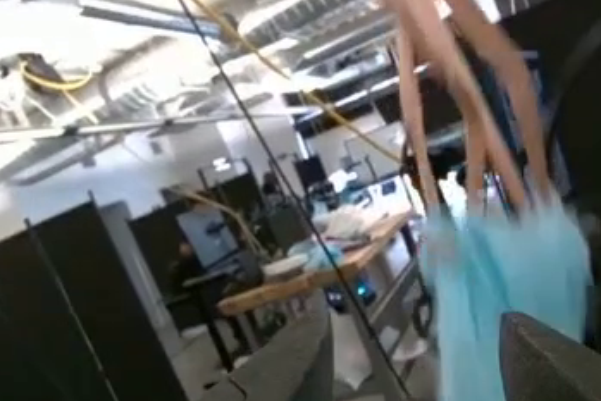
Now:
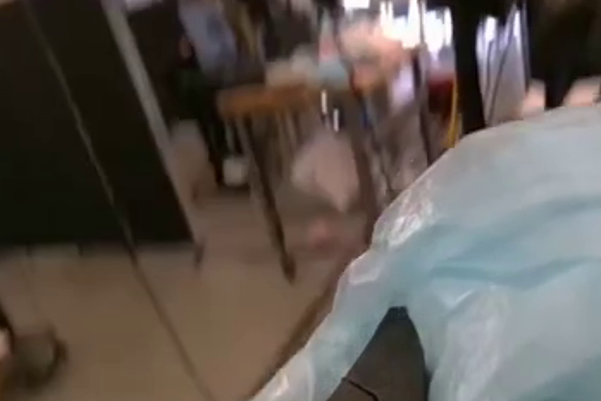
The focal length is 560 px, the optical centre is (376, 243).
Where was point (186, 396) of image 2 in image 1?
out of view
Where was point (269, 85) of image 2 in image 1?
[268, 276]
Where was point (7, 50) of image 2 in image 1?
[19, 281]
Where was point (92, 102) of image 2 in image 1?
[100, 317]
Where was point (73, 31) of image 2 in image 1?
[81, 254]
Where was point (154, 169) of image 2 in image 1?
[163, 374]
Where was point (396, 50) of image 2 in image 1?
[386, 220]
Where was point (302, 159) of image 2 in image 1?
hidden
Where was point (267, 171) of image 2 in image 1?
hidden
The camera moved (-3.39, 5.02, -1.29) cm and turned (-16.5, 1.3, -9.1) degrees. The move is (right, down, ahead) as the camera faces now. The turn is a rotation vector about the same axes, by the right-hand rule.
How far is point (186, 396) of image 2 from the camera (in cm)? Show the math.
In image 1: out of view, so can't triangulate
Depth ≈ 232.9 cm
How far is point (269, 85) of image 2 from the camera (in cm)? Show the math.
In image 1: (268, 276)
Lens distortion: small
With the camera's turn undone = (268, 276) rotated by (16.5, -1.3, 9.1) degrees = (260, 93)
Shift in x = 260 − 269 = -9 px, too small to triangulate
Depth ≈ 260.7 cm
